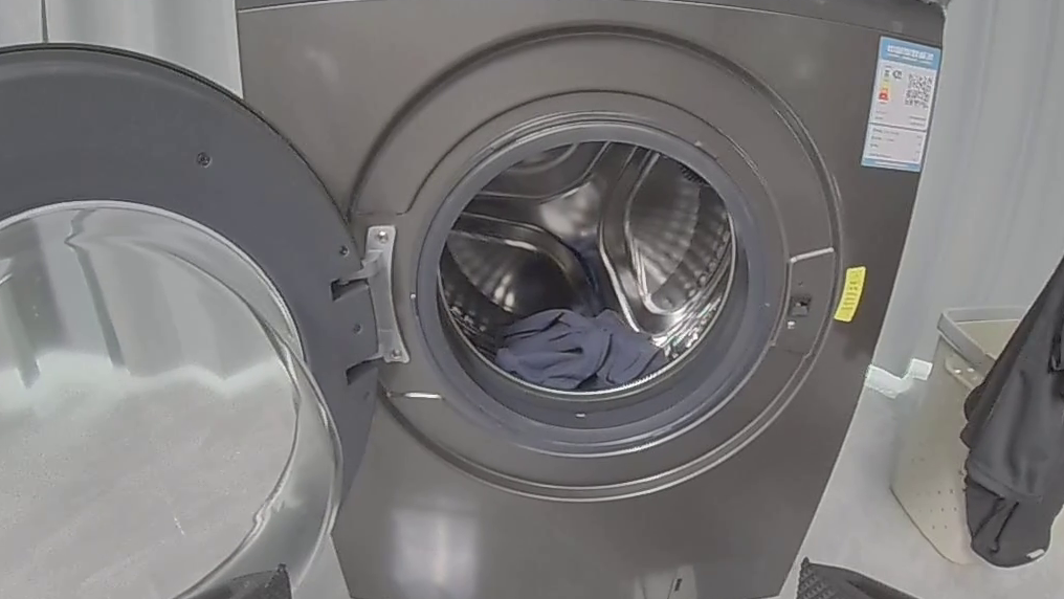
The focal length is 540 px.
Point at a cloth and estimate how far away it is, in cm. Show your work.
Location: (564, 350)
Edges: (499, 349), (657, 349)
Size in the image = 657 - 499 = 158 px
Physical size ≈ 19.6 cm
Depth = focal length · physical size / size in the image = 540 · 19.6 / 158 = 67.0 cm
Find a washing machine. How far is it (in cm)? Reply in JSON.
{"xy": [508, 294], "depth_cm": 80.1}
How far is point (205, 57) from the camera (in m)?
0.87
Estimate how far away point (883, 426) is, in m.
1.04
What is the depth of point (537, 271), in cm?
78.9
